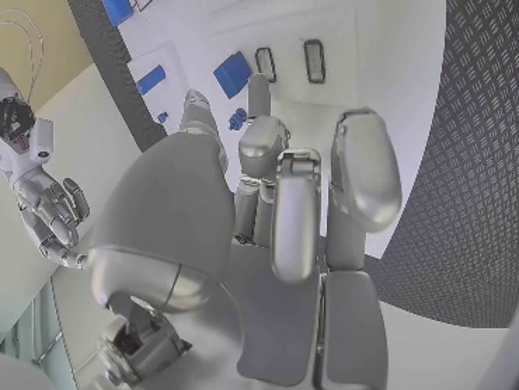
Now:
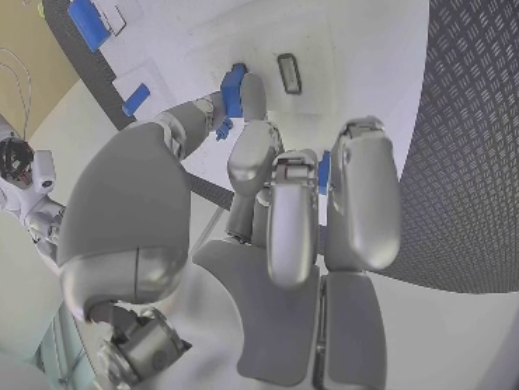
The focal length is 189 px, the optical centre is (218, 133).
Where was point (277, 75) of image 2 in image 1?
[301, 61]
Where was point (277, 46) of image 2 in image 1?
[305, 32]
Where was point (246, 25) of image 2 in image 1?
[276, 9]
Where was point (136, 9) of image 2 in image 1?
out of view
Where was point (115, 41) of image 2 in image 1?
[138, 18]
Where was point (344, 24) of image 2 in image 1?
[370, 16]
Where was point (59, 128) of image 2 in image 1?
[65, 108]
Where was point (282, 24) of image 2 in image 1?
[312, 10]
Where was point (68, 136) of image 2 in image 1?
[72, 118]
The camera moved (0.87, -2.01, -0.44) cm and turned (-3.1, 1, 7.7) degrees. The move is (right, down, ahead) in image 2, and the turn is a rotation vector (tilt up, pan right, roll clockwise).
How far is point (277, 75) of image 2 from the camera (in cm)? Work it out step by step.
In image 1: (301, 61)
Lens distortion: too large to triangulate
Depth by eye ~ 11.6 cm
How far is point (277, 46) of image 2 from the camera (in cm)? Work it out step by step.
In image 1: (305, 32)
Lens distortion: too large to triangulate
Depth by eye ~ 10.5 cm
